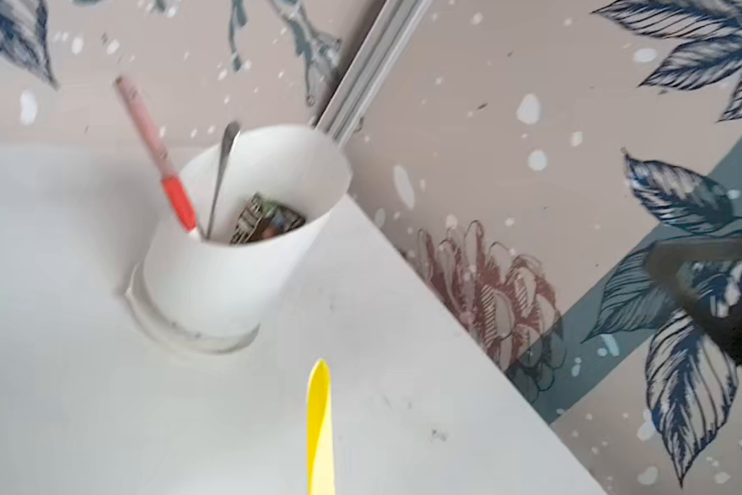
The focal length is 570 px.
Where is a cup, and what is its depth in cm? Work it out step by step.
Pixel: (206, 289)
Endpoints: (164, 339), (299, 124)
Size in pixels = √((299 - 164)² + (339 - 124)²) = 254 px
Actual size ≈ 19.7 cm
Distance from the camera = focal length × actual size / size in pixels = 570 × 19.7 / 254 = 44.2 cm
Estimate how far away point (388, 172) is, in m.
0.874
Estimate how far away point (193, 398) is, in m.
0.446
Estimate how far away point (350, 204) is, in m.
0.826
